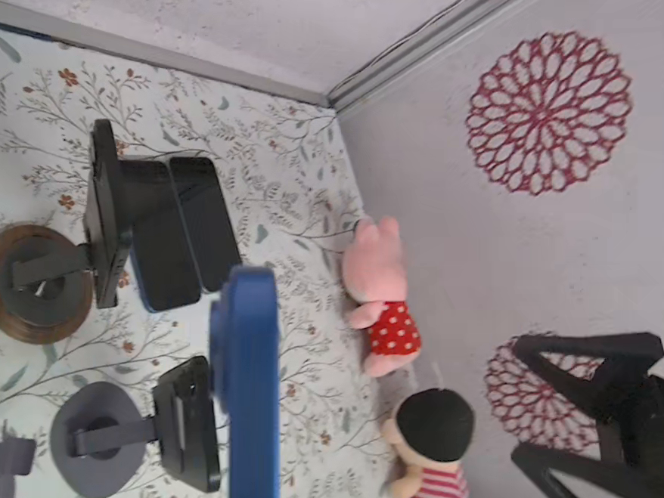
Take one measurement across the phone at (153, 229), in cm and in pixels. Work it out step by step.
Actual span ≈ 14.4 cm
Endpoints: (135, 160), (175, 307)
Span in the image = √((175 - 135)² + (307 - 160)²) = 152 px
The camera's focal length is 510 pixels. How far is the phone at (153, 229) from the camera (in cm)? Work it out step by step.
Depth = focal length × actual span / span in the image = 510 × 14.4 / 152 = 48.3 cm
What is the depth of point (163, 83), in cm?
59.1
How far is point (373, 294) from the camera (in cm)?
69.1
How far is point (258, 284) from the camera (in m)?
0.083
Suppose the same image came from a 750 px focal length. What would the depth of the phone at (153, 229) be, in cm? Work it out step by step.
Depth = focal length × actual span / span in the image = 750 × 14.4 / 152 = 71.1 cm
